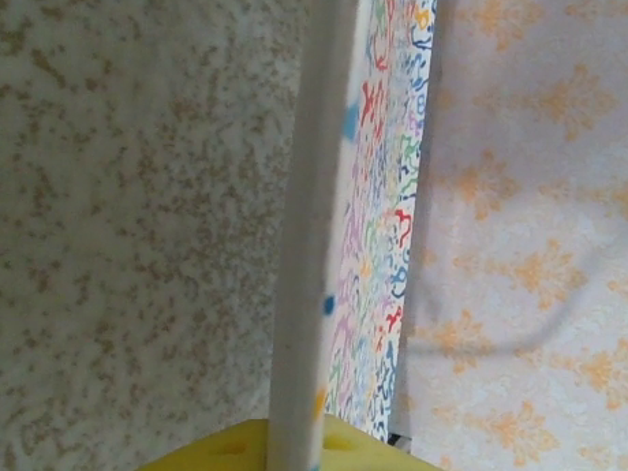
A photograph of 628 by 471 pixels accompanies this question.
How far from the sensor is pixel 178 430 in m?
0.163

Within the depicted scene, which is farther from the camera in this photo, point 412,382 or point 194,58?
point 412,382

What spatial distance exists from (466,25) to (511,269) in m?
0.215

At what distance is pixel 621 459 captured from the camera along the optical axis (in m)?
0.445

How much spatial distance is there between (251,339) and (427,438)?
0.375m

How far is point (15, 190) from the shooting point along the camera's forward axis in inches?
4.10

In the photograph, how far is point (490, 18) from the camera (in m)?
0.464

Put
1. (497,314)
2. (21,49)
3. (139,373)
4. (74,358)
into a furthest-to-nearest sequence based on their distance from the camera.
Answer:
(497,314)
(139,373)
(74,358)
(21,49)

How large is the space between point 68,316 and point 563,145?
428 millimetres

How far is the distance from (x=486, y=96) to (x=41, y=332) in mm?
437

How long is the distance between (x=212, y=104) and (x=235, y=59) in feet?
0.058

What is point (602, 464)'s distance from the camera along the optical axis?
45.1cm

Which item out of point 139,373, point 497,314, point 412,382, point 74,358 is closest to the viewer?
point 74,358

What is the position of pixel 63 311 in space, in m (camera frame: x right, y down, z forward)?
(-0.057, 0.017, 0.118)

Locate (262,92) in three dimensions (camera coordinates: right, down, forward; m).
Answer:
(-0.018, -0.049, 0.183)

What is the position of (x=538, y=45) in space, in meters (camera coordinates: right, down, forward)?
(0.184, -0.156, 0.451)

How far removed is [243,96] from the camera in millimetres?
174

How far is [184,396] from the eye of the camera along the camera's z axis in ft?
0.541

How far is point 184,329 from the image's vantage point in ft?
0.529

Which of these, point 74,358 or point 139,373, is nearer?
point 74,358

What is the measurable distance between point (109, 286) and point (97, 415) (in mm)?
33

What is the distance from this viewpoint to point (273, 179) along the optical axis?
7.80 inches
